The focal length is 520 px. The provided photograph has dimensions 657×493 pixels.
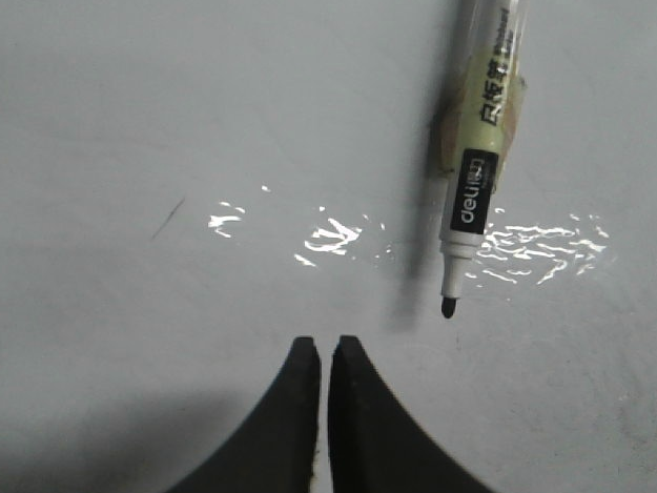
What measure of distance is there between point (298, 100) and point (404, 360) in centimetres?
10.8

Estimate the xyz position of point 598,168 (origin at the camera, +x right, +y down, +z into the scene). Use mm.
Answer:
(115, -33, 222)

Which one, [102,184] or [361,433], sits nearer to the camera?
[361,433]

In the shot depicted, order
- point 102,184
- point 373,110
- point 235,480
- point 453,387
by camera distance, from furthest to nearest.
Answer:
1. point 453,387
2. point 373,110
3. point 102,184
4. point 235,480

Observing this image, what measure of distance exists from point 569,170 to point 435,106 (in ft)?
0.218

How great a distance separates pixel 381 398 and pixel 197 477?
0.033 metres

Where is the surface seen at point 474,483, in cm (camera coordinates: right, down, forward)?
(1.8, 3.0, 6.7)

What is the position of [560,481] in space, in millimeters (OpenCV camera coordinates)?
(105, 106, 240)

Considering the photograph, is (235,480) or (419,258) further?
(419,258)

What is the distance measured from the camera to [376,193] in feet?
0.643

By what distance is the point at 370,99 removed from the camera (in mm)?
191

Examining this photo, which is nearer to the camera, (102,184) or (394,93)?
(102,184)

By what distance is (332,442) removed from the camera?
106 mm

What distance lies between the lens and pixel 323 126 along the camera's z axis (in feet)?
0.612

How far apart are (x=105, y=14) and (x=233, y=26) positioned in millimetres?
40

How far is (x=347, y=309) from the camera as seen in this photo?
19.8cm

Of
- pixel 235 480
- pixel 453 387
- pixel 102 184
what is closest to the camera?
pixel 235 480

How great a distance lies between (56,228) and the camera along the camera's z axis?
0.165 metres

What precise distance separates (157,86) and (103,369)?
95 mm

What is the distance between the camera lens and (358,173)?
0.193 metres

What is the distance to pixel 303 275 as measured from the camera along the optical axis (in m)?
0.191

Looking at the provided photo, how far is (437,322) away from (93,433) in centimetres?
13.1

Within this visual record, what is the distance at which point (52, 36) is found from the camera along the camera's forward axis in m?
0.158
